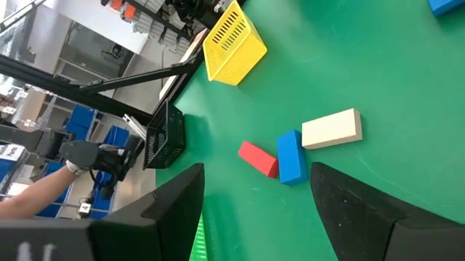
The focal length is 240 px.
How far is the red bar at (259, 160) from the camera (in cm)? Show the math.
True size ≈ 2.6 cm
Endpoints: (255, 167), (265, 151)
Size in pixels = √((265 − 255)² + (167 − 151)²) = 19 px
Distance = focal length × true size ÷ size in pixels = 240 × 2.6 ÷ 19 = 32.8 cm
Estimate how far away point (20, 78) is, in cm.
54.5
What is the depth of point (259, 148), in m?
0.328
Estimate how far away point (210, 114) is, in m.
0.499
